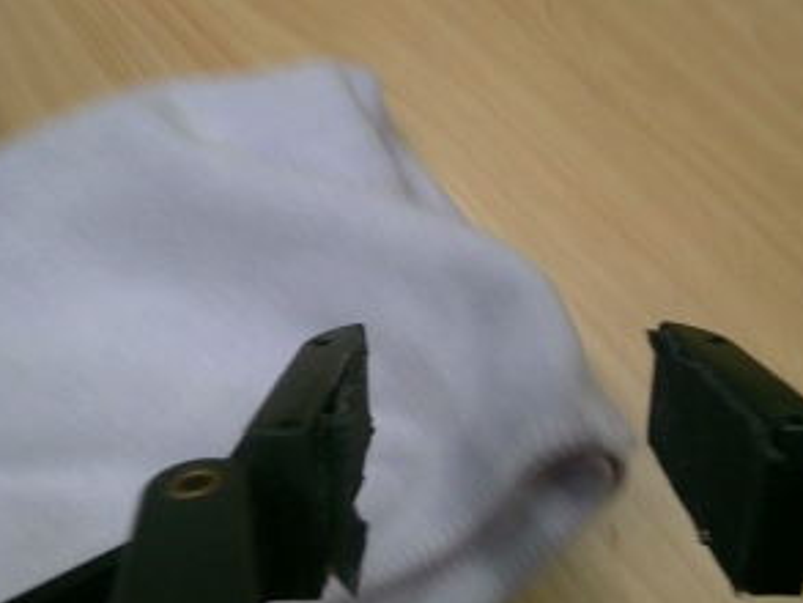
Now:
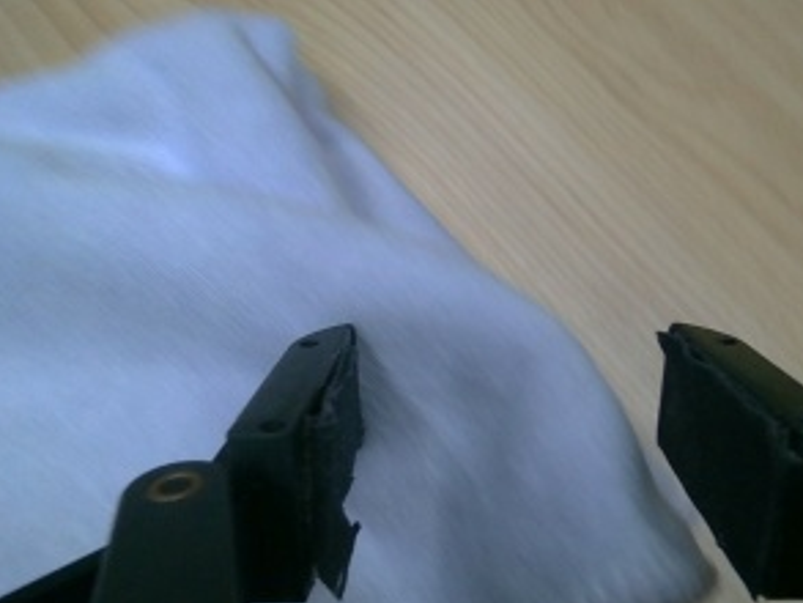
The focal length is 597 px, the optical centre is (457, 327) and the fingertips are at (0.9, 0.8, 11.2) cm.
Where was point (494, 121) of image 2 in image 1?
[506, 110]
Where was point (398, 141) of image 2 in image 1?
[437, 123]
